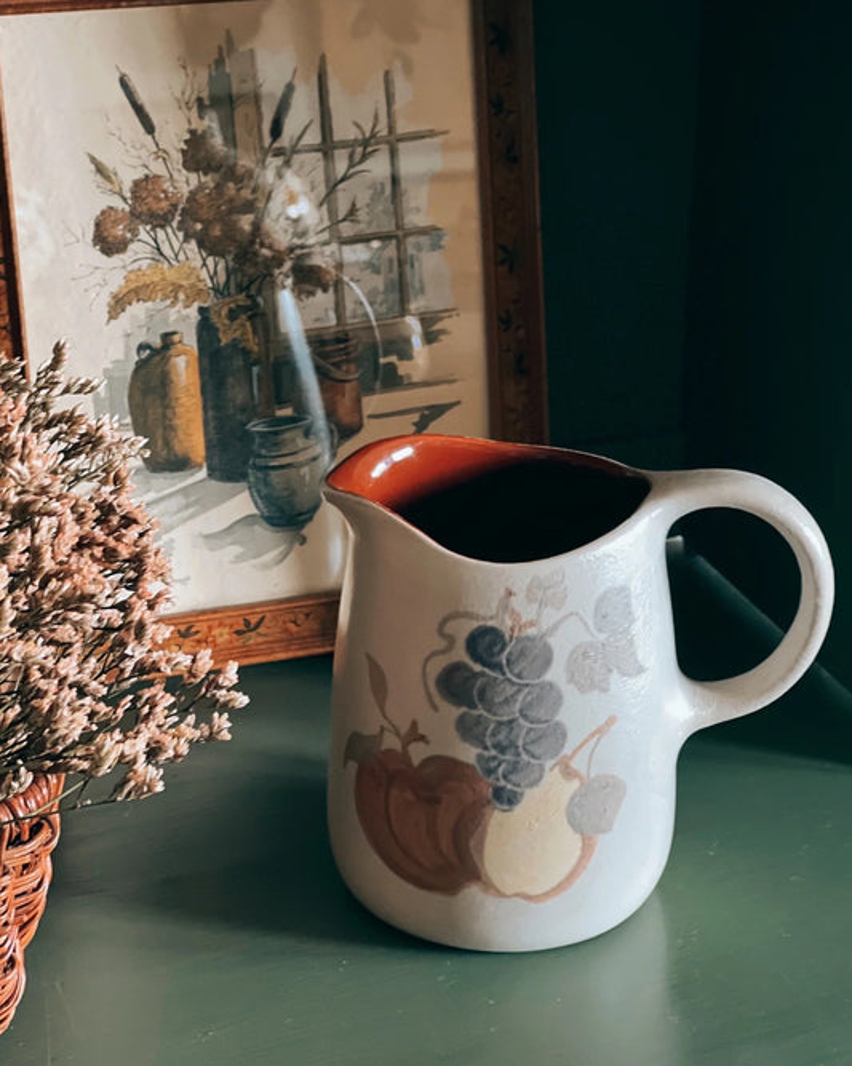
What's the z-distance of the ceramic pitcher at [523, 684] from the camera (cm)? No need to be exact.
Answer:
75
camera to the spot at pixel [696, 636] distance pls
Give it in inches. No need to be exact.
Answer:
40
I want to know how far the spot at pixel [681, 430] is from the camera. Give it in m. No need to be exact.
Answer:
1.11
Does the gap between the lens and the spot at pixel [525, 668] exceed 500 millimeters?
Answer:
yes
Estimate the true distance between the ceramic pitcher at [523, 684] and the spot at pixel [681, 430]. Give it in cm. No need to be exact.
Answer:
39
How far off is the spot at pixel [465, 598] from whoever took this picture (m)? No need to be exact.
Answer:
0.75
